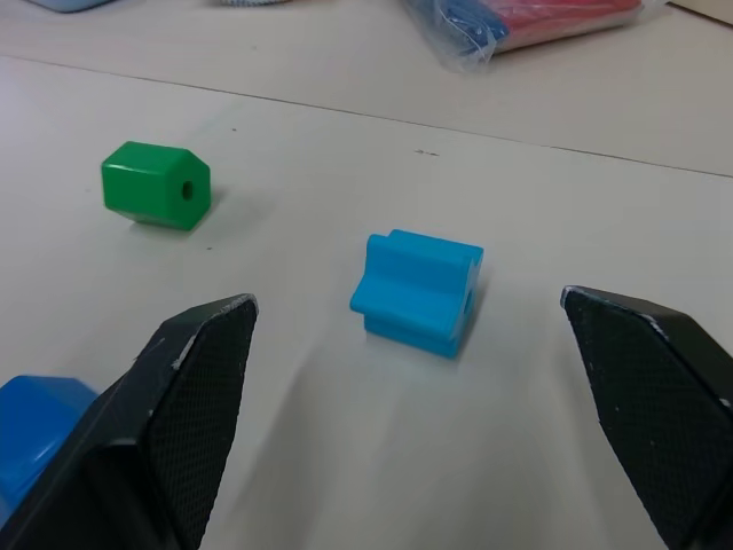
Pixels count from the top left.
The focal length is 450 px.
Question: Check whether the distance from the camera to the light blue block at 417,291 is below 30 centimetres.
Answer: Yes.

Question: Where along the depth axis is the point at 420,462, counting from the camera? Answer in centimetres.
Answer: It's 11.0 centimetres away.

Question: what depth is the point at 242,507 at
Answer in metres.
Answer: The point at 242,507 sits about 0.104 metres away.

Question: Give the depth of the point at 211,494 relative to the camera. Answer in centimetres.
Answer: I'd estimate 7.4 centimetres.

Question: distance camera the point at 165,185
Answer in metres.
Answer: Approximately 0.164 metres.

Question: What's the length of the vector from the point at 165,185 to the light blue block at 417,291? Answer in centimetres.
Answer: I get 10.3 centimetres.

